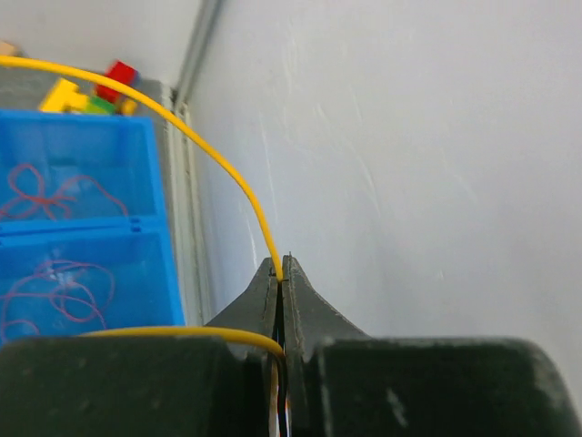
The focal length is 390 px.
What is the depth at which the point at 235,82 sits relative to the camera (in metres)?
0.502

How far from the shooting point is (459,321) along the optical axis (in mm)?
205

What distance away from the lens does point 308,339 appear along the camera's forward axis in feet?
0.244

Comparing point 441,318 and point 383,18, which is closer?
point 441,318

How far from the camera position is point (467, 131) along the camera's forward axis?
0.665ft

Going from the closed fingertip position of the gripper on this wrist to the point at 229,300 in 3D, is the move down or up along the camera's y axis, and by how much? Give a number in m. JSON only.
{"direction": "down", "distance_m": 0.088}

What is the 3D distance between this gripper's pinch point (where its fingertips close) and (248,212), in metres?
0.315

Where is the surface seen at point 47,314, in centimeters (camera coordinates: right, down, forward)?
(-29.7, 11.7, 47.1)

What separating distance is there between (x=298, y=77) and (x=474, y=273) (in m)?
0.240

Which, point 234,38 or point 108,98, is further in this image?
point 108,98

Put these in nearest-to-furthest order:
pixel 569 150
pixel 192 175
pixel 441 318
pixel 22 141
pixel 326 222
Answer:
pixel 569 150 → pixel 441 318 → pixel 326 222 → pixel 22 141 → pixel 192 175

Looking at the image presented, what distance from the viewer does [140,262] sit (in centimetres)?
54.2

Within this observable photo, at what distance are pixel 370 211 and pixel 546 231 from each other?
11.5 centimetres

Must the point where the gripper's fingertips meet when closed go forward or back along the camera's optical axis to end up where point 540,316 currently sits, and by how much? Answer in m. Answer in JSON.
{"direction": "forward", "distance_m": 0.020}

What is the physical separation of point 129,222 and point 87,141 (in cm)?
15.0

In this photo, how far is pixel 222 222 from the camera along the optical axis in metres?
0.538

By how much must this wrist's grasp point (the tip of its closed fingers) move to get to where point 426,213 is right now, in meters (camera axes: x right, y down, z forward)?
(0.081, -0.020, 0.076)

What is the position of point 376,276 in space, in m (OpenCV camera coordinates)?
(0.057, 0.038, 0.262)

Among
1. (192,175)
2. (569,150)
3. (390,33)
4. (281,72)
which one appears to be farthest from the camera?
(192,175)

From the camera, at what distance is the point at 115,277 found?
0.521m

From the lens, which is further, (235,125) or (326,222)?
(235,125)

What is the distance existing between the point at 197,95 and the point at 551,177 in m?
0.596

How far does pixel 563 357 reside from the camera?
6.34 inches

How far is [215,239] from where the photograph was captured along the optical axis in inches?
22.11

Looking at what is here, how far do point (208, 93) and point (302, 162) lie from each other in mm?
324

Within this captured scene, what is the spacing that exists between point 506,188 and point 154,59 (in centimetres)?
62.0

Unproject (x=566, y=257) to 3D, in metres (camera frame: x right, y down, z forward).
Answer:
(0.113, 0.016, 0.161)
